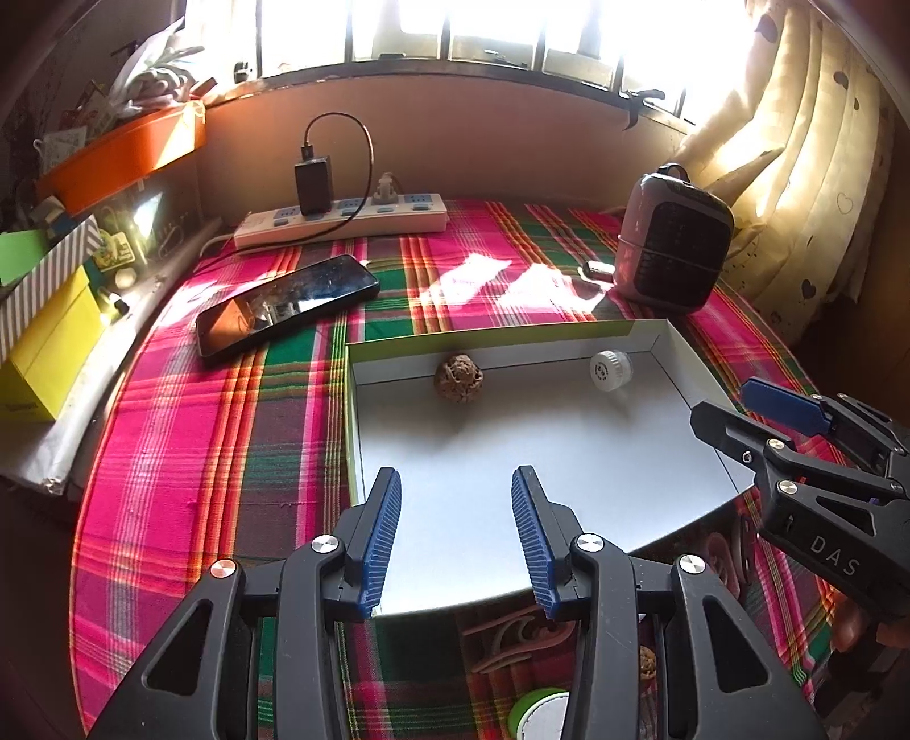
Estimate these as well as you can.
1. In a copy of this image mirrored left-to-right, is the white cap at column 610, row 370 to the right or left of the walnut?
left
2. Ranking the objects by how close they appear to the image's bottom edge, closest first, does the white cap at column 610, row 370 rank above the power strip?
yes
3. In which direction, leftward or rightward from the camera, would a sideways sweep of the walnut bring it into contact with the phone?
leftward
4. Which way would a fan aimed from the white cap at column 610, row 370 at the power strip push the air, right or left as seen by the camera?
left
5. Suppose two copies of the tray at column 671, row 336 slid sideways at the same speed in opposite directions. Which way, left or right, is the one that exits the photo last going?
left
